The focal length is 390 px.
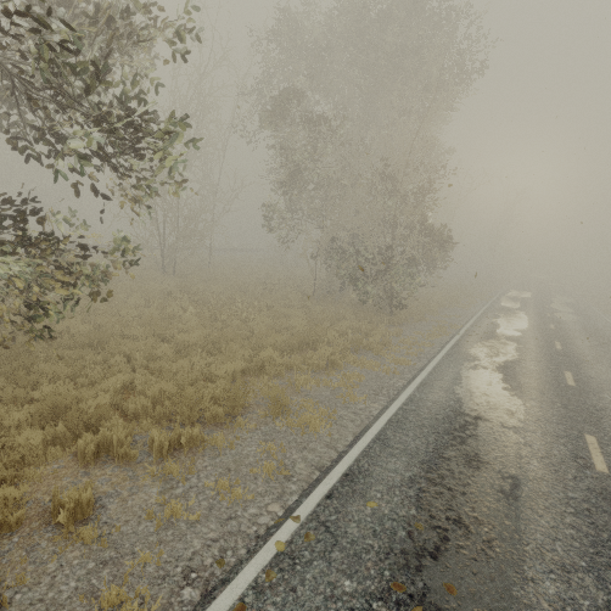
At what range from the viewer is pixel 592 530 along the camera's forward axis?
16.5ft

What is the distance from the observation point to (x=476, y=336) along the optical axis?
16.0 m

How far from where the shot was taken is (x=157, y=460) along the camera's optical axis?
6.06 meters

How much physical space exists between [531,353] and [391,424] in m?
8.98

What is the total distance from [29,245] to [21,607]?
210 inches

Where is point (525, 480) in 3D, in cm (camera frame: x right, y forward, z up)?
(337, 601, -266)

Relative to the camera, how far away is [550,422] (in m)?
8.16

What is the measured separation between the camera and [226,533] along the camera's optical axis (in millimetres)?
4780

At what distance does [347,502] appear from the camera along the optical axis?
5.27 metres

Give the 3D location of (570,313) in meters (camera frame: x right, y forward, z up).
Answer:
(18.01, 26.02, -0.50)

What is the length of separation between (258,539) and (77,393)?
452 centimetres

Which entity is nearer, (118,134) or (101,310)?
(118,134)

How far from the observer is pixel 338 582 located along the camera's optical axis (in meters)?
4.04

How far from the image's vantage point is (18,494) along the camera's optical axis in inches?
179

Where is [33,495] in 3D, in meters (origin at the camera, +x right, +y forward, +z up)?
(-3.17, 4.77, -2.21)

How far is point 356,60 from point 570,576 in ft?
69.3

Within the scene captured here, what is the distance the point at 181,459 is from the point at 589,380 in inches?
455

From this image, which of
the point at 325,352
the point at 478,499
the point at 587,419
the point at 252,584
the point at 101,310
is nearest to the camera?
the point at 252,584

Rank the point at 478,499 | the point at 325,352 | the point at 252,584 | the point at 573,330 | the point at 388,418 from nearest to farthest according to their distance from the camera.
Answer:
the point at 252,584 → the point at 478,499 → the point at 388,418 → the point at 325,352 → the point at 573,330

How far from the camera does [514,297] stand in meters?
32.5

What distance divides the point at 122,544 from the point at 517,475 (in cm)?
558

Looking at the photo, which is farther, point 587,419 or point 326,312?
point 326,312

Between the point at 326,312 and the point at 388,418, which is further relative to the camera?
the point at 326,312
